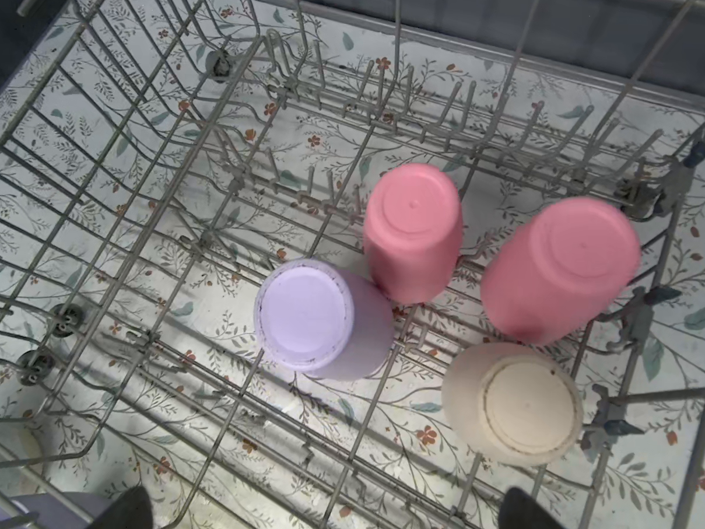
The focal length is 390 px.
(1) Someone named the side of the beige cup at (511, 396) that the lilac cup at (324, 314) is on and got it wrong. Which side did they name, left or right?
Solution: right
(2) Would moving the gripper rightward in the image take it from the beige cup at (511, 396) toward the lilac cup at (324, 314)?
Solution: no
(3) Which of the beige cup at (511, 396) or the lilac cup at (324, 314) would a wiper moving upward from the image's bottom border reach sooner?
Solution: the beige cup
